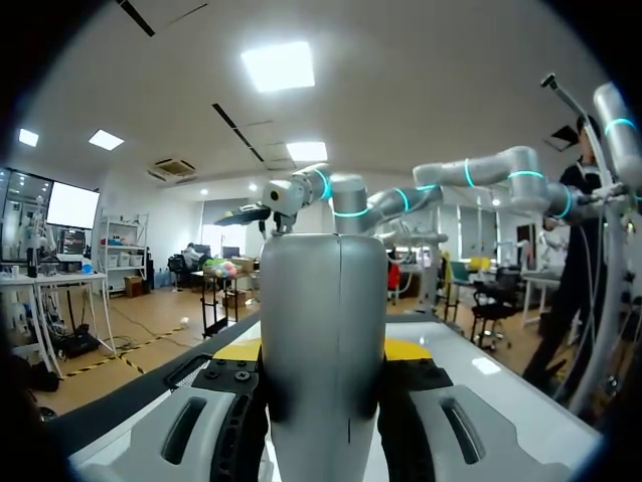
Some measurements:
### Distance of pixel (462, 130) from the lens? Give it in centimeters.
Approx. 206.4 centimeters

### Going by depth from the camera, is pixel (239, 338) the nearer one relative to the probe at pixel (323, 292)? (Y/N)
N

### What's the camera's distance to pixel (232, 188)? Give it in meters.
Approx. 4.625 meters

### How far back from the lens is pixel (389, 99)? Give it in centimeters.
Approx. 183.7 centimeters

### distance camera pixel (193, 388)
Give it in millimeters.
Approx. 50 millimeters

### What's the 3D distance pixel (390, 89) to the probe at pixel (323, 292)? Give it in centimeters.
Approx. 233.7 centimeters

